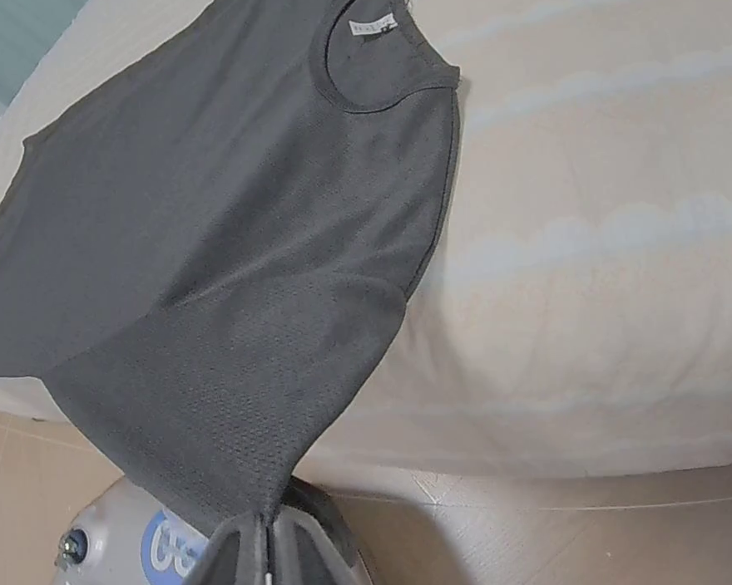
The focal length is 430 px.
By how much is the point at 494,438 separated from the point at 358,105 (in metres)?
0.18

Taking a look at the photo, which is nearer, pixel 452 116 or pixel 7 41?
pixel 452 116

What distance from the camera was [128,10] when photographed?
0.67m

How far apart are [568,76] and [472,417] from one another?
0.557 feet

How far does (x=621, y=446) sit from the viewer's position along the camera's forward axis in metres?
0.20

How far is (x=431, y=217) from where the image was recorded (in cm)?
18.6

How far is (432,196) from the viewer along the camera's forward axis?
18.9 cm

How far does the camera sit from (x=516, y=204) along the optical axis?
0.18 metres

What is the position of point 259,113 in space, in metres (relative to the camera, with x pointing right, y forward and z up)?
(-0.062, 0.252, 0.112)

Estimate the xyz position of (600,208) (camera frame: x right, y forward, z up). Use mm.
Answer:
(94, 166, 32)

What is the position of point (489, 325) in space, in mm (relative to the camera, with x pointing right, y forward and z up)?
(50, 176, -13)

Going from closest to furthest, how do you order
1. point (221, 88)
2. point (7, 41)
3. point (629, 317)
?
point (629, 317) → point (221, 88) → point (7, 41)

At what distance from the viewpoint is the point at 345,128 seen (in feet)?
0.71

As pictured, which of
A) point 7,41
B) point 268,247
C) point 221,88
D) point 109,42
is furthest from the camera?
point 7,41

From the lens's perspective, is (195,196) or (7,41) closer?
(195,196)

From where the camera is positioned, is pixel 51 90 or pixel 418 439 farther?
pixel 51 90

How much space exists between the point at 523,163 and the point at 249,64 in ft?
0.72

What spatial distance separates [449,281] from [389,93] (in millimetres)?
106

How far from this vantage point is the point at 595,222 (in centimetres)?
16.5

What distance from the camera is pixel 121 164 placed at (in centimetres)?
32.8

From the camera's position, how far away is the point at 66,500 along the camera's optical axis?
0.78 metres

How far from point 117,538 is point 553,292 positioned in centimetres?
45.8

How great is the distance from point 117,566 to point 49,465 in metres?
0.76
